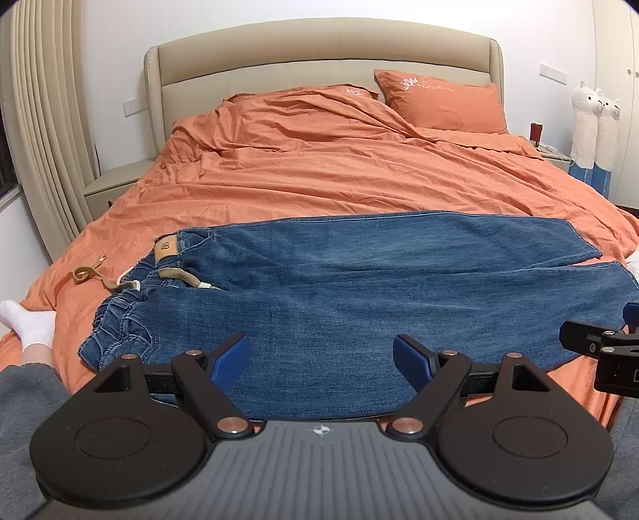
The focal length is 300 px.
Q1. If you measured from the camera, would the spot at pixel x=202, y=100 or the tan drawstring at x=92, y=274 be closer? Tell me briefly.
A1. The tan drawstring at x=92, y=274 is closer to the camera.

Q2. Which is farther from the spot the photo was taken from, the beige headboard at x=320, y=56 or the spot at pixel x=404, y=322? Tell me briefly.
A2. My answer is the beige headboard at x=320, y=56.

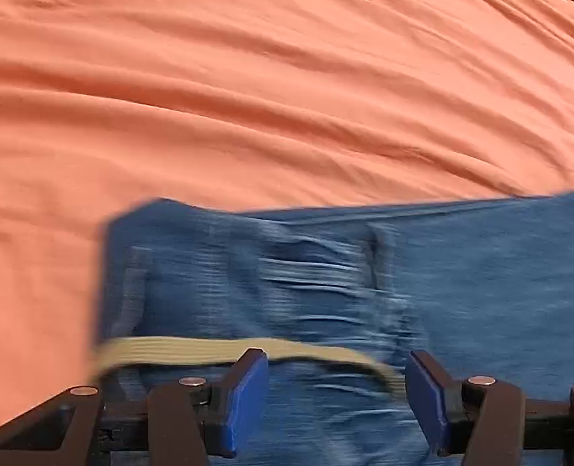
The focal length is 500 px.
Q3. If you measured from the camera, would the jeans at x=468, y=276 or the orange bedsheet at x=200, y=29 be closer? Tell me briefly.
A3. The jeans is closer to the camera.

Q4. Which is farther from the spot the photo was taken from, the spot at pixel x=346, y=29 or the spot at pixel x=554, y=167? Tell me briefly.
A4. My answer is the spot at pixel x=346, y=29.

